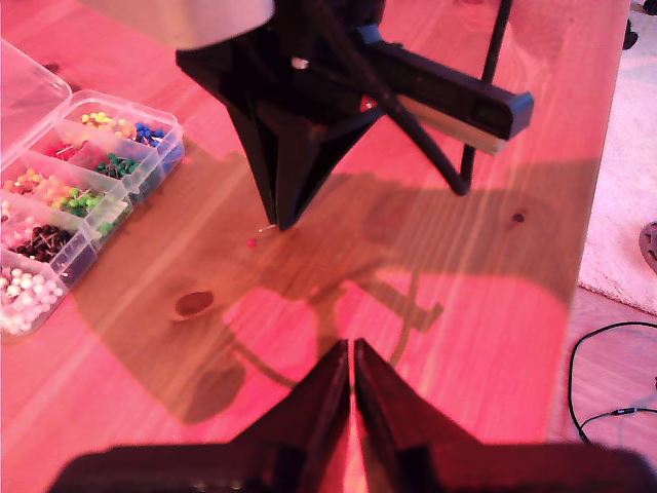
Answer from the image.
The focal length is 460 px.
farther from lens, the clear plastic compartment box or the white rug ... the white rug
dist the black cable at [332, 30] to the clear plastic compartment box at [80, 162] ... 15.7 cm
